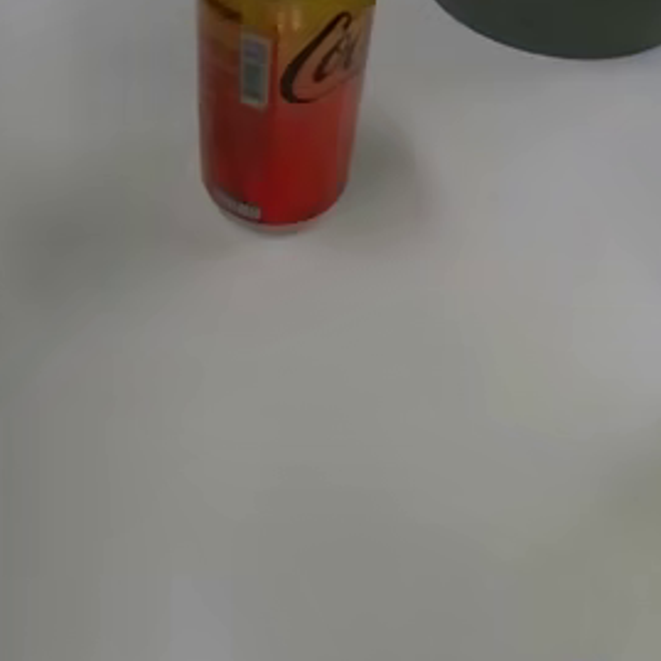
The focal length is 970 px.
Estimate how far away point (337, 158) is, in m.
0.398
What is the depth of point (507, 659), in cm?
33.0
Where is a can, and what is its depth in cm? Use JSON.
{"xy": [288, 60], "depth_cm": 34.0}
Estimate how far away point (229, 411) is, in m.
0.379
